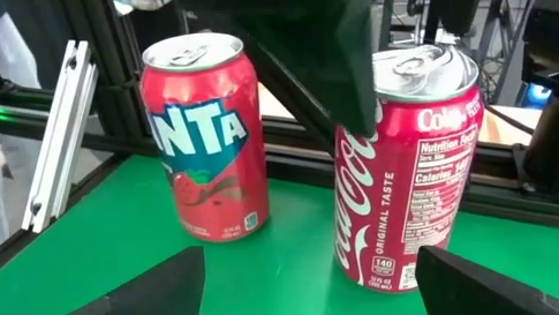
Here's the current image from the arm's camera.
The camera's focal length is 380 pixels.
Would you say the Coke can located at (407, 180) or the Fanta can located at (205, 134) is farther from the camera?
Fanta can
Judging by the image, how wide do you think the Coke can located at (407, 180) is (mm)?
61
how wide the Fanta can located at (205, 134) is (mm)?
59
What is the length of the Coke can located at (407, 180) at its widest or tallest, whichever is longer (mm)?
130
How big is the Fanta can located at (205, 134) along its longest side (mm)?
127
